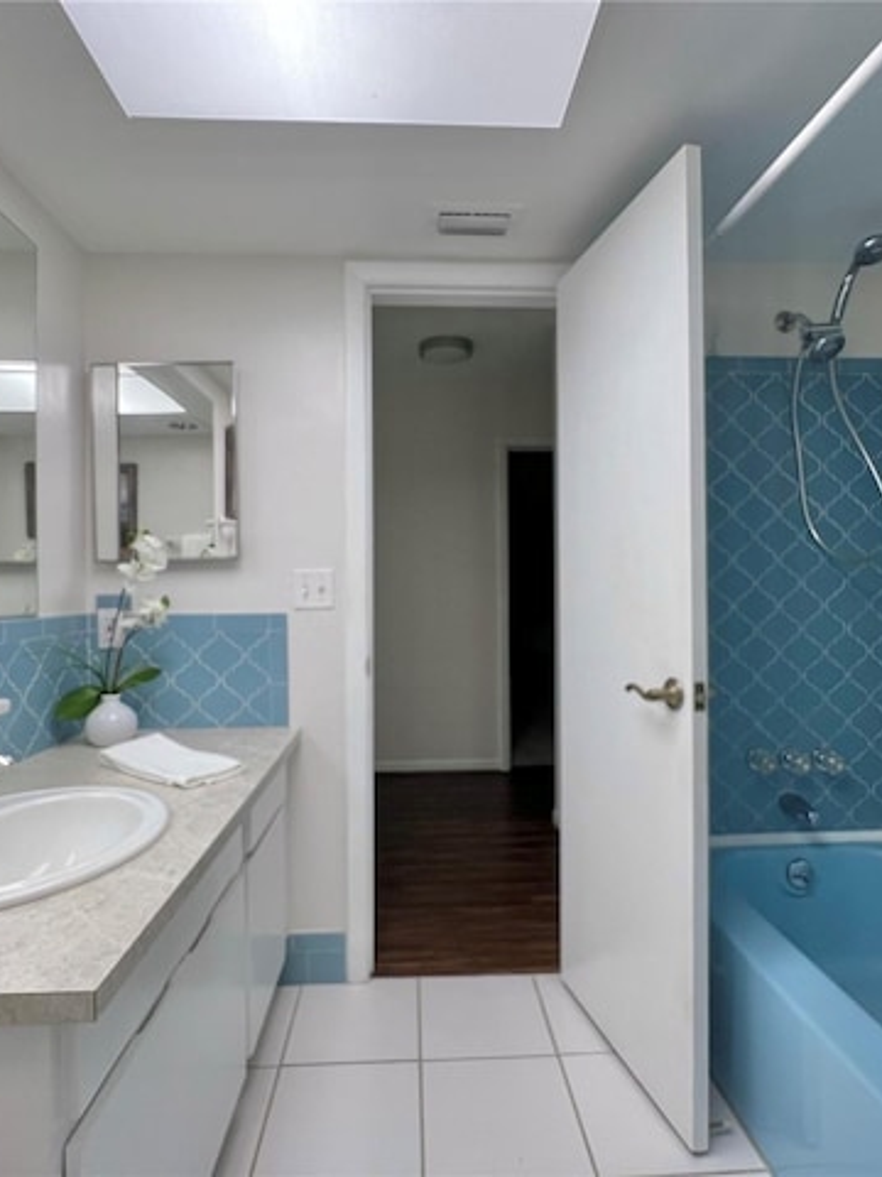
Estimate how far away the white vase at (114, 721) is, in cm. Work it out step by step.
Endpoints: (83, 725), (138, 725)
Physical size ≈ 14.5 cm
Size in pixels = 138 - 83 = 55 px
Focal length ≈ 570 px
Distance from the camera = focal length · physical size / size in pixels = 570 · 14.5 / 55 = 150.3 cm
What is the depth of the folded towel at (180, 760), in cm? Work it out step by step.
Endpoints: (101, 751), (241, 768)
Physical size ≈ 32.2 cm
Size in pixels = √((241 - 101)² + (768 - 751)²) = 141 px
Distance from the camera = focal length · physical size / size in pixels = 570 · 32.2 / 141 = 130.2 cm
